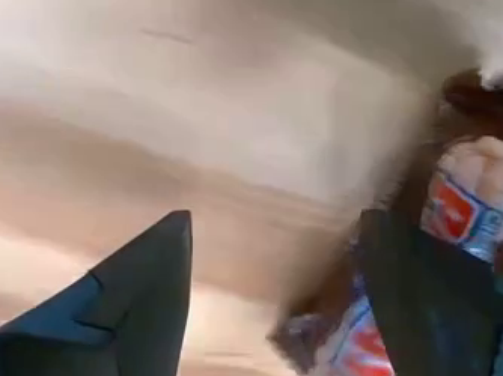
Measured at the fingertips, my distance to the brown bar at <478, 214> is 41 millimeters.
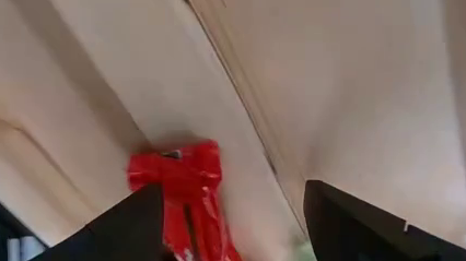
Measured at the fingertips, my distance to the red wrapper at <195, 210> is 18 millimeters.
